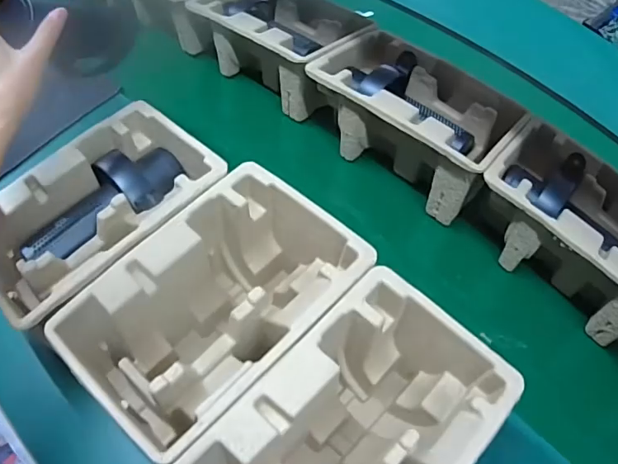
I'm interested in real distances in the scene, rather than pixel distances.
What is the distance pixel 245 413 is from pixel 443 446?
0.13 meters

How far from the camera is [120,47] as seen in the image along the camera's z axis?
0.74 m

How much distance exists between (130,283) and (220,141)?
337mm

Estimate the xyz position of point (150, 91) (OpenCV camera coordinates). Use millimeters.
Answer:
(-238, -219, 727)

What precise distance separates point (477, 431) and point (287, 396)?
13.1 centimetres

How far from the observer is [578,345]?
0.49m

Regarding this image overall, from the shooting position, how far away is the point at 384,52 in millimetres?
605

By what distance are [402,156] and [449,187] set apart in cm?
8.5

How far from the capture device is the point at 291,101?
61.7cm

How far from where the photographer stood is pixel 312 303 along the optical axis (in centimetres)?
35.9

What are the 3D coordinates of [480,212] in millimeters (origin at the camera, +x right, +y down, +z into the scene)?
(200, -26, 569)

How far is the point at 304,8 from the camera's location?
25.45 inches

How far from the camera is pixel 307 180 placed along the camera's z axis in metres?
0.61

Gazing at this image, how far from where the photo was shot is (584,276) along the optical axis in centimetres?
47.8

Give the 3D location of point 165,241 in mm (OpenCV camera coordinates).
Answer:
(-110, 6, 382)

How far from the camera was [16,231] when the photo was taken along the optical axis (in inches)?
17.43
